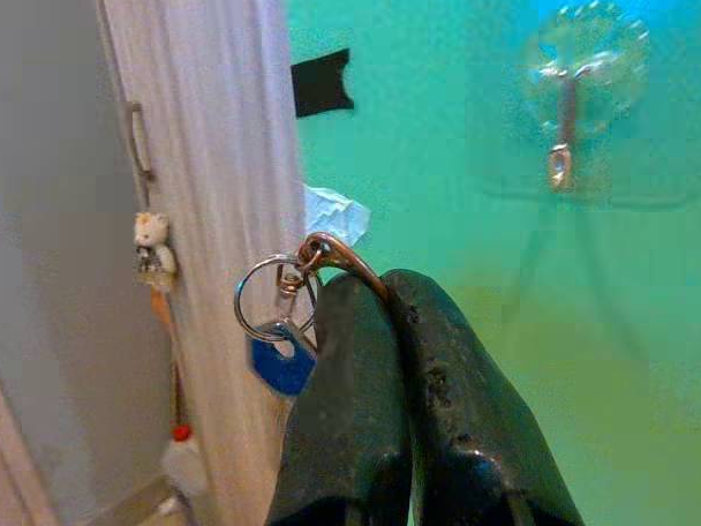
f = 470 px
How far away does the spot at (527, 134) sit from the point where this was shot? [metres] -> Around 0.130 metres.
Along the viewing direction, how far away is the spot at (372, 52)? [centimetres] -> 15.5 centimetres.
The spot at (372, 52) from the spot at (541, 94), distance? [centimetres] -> Roughly 5.9 centimetres in a straight line.
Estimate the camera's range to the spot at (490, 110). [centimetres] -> It's about 13.5 centimetres away.
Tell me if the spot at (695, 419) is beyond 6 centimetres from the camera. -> yes
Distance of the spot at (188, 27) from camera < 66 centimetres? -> yes
